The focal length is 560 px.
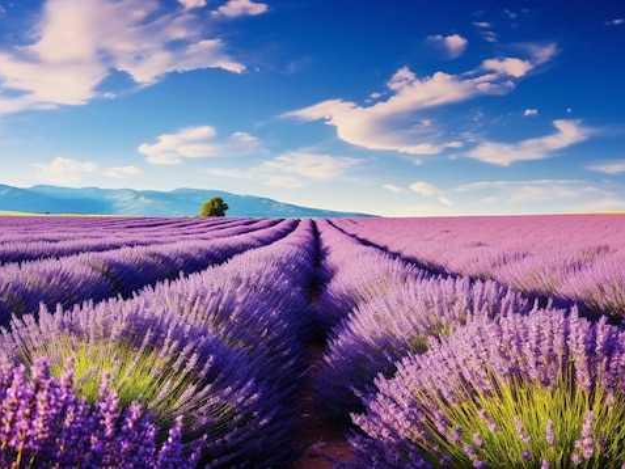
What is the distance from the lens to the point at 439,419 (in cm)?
175

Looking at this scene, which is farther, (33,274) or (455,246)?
(455,246)

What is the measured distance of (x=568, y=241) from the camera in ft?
36.3

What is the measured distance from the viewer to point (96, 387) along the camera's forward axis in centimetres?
180

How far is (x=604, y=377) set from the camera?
1.71 metres

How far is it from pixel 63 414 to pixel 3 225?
23051mm

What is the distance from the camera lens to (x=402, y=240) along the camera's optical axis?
519 inches

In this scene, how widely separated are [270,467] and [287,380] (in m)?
0.96

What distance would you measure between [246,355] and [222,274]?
2040 mm

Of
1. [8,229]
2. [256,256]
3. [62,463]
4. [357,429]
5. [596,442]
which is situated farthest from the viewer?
[8,229]

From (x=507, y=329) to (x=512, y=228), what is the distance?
778 inches

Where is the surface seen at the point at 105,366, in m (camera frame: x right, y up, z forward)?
(-0.72, -0.46, 1.94)

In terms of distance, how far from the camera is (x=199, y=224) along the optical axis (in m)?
27.9

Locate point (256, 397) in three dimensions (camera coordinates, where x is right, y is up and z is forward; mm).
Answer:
(-185, -533, 1828)

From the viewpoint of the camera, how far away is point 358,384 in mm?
2799

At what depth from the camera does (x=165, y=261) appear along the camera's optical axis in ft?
24.3

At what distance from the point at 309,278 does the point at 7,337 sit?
6.42 meters

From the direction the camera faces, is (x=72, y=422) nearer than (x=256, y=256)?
Yes

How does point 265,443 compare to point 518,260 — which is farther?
point 518,260

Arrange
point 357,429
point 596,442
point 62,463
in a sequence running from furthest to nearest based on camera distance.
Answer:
point 357,429, point 596,442, point 62,463

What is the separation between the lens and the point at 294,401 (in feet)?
10.5

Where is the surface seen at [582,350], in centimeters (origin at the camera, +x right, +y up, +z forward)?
(79, -34, 166)

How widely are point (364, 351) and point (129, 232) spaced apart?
15.2 m
